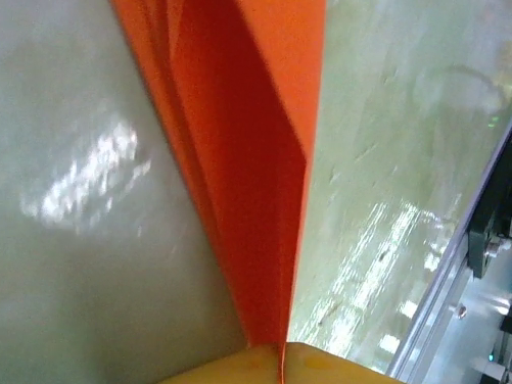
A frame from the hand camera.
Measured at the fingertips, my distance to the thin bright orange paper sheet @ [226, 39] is 6.6 centimetres.
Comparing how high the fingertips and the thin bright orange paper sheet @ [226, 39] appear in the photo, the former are lower.
